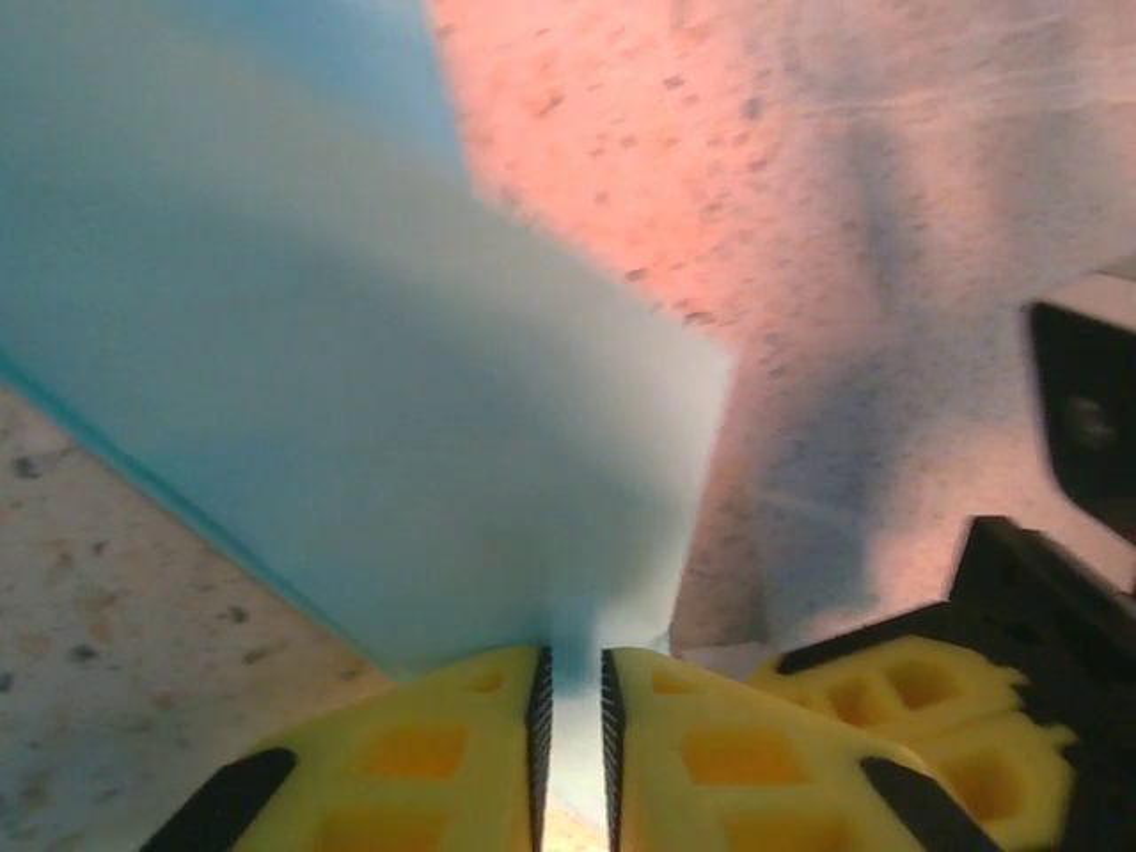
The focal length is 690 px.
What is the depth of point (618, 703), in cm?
7.7
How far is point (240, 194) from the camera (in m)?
0.070
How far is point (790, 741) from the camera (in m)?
0.066
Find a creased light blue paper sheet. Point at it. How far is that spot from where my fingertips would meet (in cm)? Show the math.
Where the fingertips would meet: pixel (577, 678), depth ~ 9.3 cm
Creased light blue paper sheet: pixel (396, 400), depth ~ 8.5 cm
Forward = object depth - fingertip depth = 8.5 - 9.3 = -0.8 cm
Right of the fingertips ~ -2.2 cm
Down from the fingertips ~ -3.7 cm
Straight-line distance = sqrt(forward**2 + right**2 + down**2) = sqrt((-0.8)**2 + (-2.2)**2 + (-3.7)**2) = 4.4 cm
